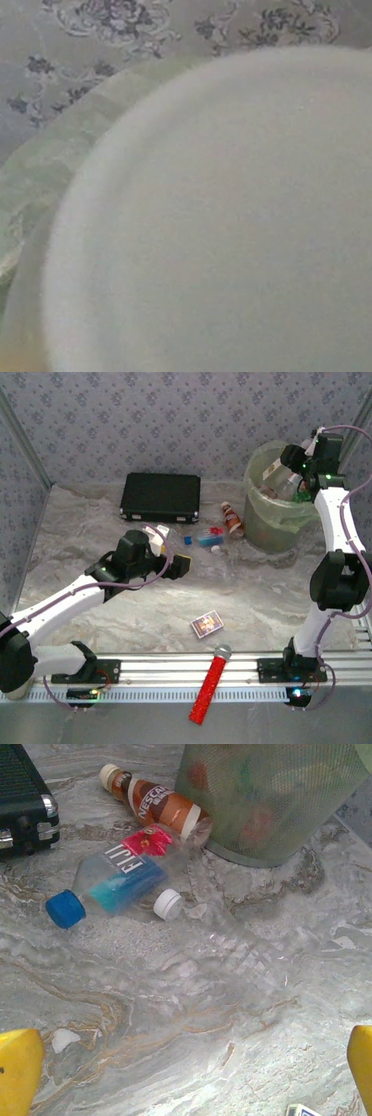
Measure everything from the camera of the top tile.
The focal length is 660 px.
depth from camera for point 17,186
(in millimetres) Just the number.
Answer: 168
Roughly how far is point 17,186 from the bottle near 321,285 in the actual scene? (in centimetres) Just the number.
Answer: 12.5
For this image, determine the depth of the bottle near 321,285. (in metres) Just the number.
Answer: 0.054
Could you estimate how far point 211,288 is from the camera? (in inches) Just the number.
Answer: 2.1
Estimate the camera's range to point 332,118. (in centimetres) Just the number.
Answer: 6.0
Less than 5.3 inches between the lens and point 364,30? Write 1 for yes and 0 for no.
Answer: 0
